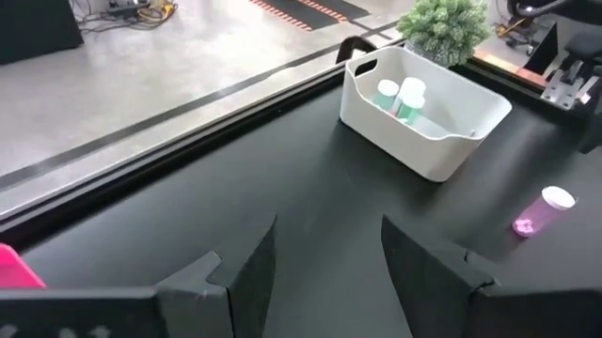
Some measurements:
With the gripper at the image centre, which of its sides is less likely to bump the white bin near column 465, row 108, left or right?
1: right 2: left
2
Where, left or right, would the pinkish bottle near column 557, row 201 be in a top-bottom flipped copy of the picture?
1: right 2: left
1
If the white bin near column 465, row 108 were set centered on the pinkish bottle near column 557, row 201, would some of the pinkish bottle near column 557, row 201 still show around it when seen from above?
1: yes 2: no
2
